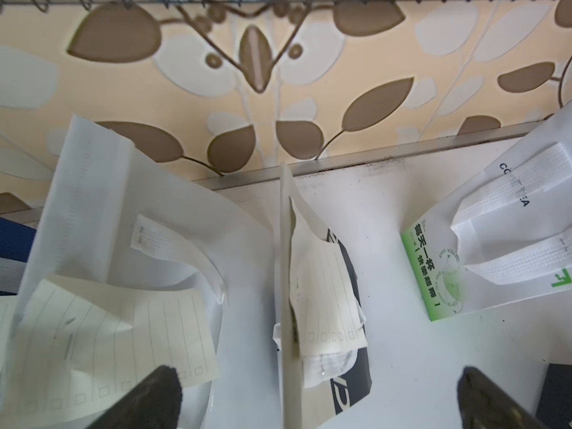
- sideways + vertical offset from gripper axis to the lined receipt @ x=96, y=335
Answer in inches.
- The gripper should go 5.2 in to the left and 1.7 in down.
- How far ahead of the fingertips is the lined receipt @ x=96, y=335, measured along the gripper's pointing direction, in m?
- The lined receipt @ x=96, y=335 is 0.058 m ahead.
